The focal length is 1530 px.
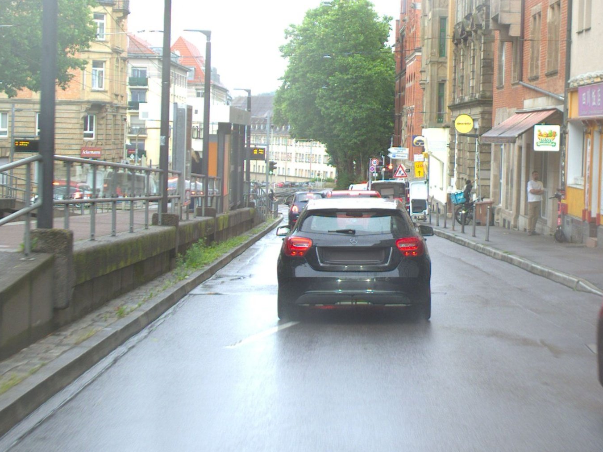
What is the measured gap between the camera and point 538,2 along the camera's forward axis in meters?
49.3

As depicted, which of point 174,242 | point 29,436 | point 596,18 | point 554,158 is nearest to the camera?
point 29,436

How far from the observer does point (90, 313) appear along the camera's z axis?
15.5m

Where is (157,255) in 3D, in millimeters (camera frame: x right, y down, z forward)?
(-1902, 381, 20297)

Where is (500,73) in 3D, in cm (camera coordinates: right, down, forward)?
(805, -611, 6160)

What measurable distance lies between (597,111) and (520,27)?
1702 cm

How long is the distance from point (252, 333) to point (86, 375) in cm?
458

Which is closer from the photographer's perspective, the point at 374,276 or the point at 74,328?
the point at 74,328

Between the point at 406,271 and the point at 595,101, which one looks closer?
the point at 406,271

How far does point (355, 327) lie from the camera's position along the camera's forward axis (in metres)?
16.7

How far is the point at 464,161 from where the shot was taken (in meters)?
76.0

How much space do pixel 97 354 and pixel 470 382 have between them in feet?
10.1

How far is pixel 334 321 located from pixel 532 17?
34629mm

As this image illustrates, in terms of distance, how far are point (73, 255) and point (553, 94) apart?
110 ft

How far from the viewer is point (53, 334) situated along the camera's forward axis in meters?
13.4

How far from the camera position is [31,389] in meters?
10.2

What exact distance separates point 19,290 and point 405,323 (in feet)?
19.7

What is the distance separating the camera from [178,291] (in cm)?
2005

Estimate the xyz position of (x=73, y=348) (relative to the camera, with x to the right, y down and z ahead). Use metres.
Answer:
(-1.88, 1.01, 12.68)

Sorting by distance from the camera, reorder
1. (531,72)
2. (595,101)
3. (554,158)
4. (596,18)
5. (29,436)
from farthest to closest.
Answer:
(531,72), (554,158), (596,18), (595,101), (29,436)

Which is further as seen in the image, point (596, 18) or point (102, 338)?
point (596, 18)

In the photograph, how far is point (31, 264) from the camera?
42.8 ft

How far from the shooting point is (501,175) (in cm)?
6182
